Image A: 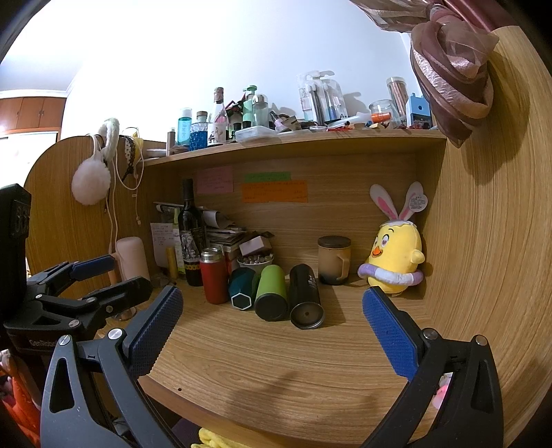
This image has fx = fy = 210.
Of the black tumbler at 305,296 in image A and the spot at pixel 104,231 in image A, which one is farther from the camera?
the spot at pixel 104,231 in image A
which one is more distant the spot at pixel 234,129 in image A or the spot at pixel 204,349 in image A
I think the spot at pixel 234,129 in image A.
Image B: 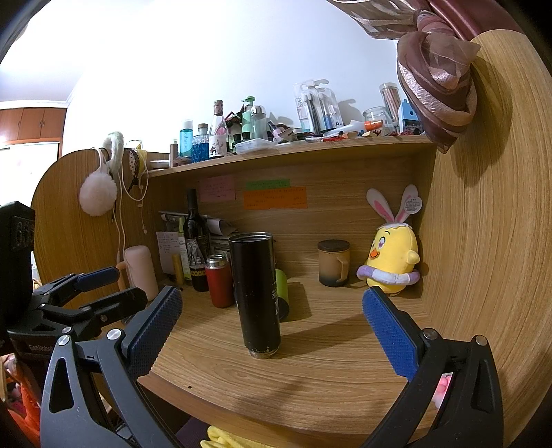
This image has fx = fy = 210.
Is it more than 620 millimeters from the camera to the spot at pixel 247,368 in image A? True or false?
false
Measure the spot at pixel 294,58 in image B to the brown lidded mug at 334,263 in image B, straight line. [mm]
Around 675 millimeters, point to point.
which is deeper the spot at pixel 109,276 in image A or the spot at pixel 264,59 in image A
The spot at pixel 264,59 in image A.
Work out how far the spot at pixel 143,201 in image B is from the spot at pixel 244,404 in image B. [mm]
My estimate is 614 millimeters.
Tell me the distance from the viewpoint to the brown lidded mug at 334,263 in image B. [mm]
The brown lidded mug at 334,263 in image B sits about 535 millimeters away.
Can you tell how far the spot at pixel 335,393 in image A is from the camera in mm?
Around 211 millimeters.
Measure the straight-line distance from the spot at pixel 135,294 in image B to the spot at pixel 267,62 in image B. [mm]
Best guess: 785 millimeters.
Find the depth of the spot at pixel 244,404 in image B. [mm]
213 millimeters.
